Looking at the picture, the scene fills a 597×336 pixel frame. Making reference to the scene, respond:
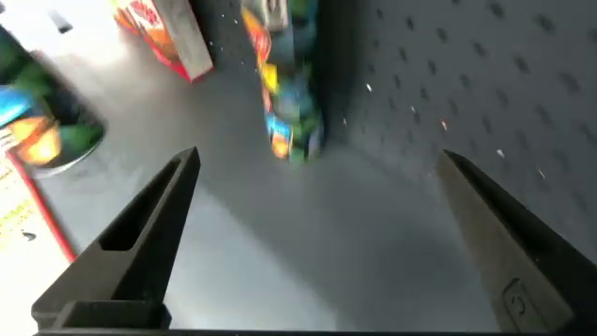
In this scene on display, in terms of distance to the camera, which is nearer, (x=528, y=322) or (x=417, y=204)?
(x=528, y=322)

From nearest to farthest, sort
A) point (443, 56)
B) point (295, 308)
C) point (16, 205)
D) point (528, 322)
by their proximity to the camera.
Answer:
point (528, 322)
point (443, 56)
point (295, 308)
point (16, 205)

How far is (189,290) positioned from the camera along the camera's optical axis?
29.6 cm

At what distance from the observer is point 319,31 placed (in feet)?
0.885

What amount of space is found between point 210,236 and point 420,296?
0.700 ft

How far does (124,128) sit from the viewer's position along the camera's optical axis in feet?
1.372

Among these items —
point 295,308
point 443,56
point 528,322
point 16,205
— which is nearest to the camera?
point 528,322

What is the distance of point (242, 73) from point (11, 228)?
1.062 ft

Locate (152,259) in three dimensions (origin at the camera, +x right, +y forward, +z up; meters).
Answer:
(-0.039, 0.082, -0.024)

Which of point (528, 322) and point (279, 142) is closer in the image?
point (528, 322)

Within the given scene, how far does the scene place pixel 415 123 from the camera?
257 millimetres

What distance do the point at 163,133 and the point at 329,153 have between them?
0.725 ft

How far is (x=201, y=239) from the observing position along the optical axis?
0.322 meters

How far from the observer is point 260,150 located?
15.00 inches

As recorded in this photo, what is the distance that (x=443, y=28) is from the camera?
19.3cm

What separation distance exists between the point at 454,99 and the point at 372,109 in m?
0.079

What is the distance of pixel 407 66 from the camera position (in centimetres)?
22.8

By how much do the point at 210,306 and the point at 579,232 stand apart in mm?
302

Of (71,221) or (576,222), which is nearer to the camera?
(576,222)

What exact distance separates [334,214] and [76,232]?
28.3 centimetres

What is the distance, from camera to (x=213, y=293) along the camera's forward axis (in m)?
0.293

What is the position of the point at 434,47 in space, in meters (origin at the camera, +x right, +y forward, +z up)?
(0.091, 0.204, 0.080)

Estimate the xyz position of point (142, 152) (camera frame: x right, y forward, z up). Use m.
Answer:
(-0.199, 0.392, 0.020)
